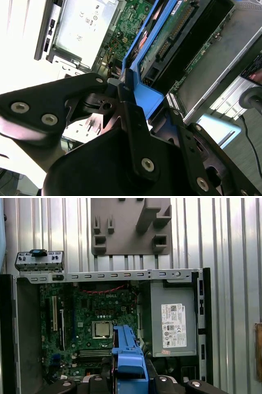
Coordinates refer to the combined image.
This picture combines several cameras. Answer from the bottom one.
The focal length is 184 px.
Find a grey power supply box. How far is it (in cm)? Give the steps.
Position in the image: (174, 323)
Opposite edges: (166, 287), (170, 355)
Span in pixels = sqrt((170 - 166)^2 + (355 - 287)^2) = 68 px
Actual span ≈ 12.0 cm
Distance from the camera = focal length * actual span / span in pixels = 184 * 12.0 / 68 = 32.5 cm
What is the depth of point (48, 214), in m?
0.48
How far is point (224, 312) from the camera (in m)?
0.49
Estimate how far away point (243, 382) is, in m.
0.49
